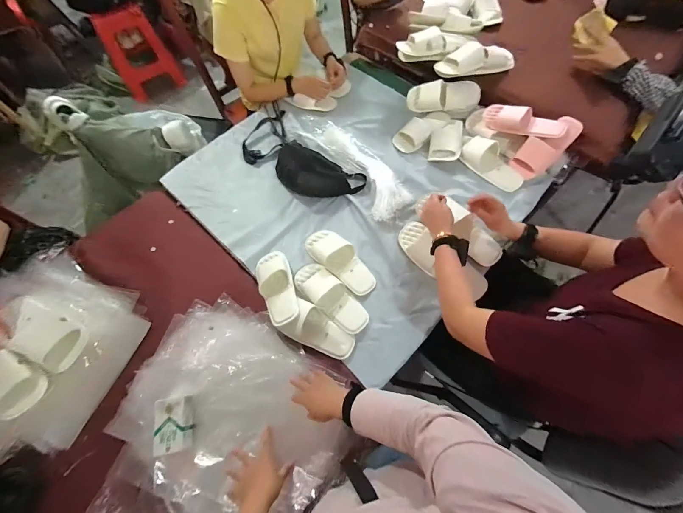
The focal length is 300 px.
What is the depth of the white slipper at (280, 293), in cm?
80.5
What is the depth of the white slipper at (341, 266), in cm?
82.7
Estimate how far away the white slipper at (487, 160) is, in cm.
93.6
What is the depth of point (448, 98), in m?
0.996
